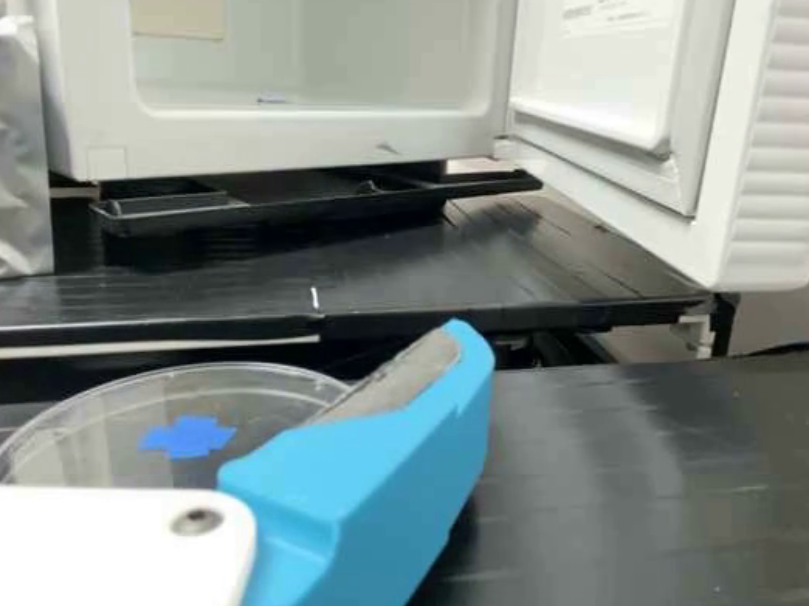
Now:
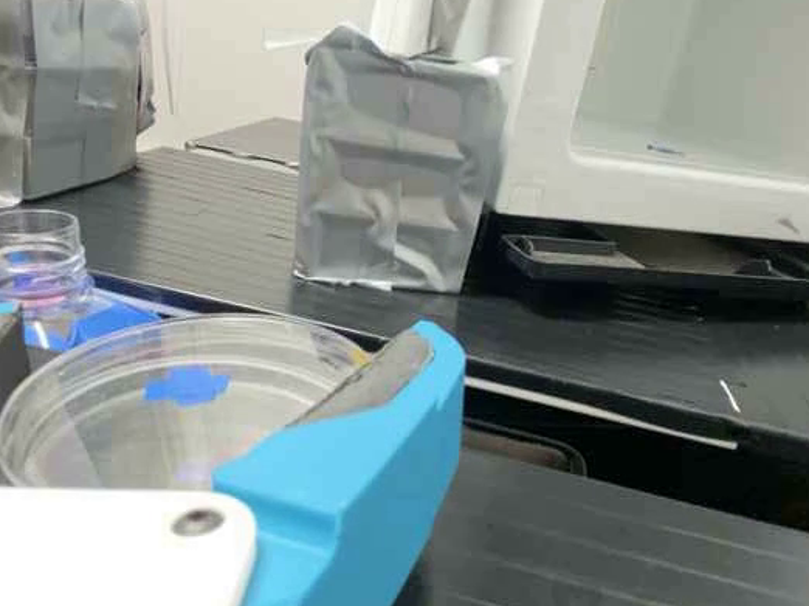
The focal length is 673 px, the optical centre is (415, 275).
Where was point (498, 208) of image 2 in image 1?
[77, 175]
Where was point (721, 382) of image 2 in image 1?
[312, 289]
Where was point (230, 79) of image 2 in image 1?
out of view
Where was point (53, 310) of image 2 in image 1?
out of view
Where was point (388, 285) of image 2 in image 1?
out of view
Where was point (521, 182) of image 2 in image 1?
[95, 144]
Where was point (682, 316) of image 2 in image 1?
[299, 245]
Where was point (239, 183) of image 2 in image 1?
out of view
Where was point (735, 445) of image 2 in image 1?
[318, 337]
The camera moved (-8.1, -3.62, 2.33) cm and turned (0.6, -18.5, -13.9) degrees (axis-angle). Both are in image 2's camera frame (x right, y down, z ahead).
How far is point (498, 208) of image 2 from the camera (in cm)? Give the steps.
Same point in image 1: (77, 175)
Lens distortion: small
Corrected for the turn = (77, 175) rotated by (-0.6, 18.5, 13.9) degrees = (346, 145)
Parallax in x = 346 - 498 = -152 px
Pixels from centre = 346 - 415 = -69 px
Depth = (focal length * move right - pixels from centre * move ahead) / parallax = (673 * (-8.1) - (-69) * 2.33) / (-152) = (-5451.3 - (-160.77)) / (-152) = -5290.53 / (-152) = 34.8 cm
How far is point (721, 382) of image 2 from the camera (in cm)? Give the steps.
Same point in image 1: (312, 289)
Lens distortion: small
Corrected for the turn = (312, 289) rotated by (-0.6, 18.5, 13.9) degrees = (528, 297)
Parallax in x = 528 - 721 = -193 px
Pixels from centre = 528 - 415 = 113 px
Depth = (focal length * move right - pixels from centre * move ahead) / parallax = (673 * (-8.1) - 113 * 2.33) / (-193) = (-5451.3 - 263.29) / (-193) = -5714.59 / (-193) = 29.6 cm
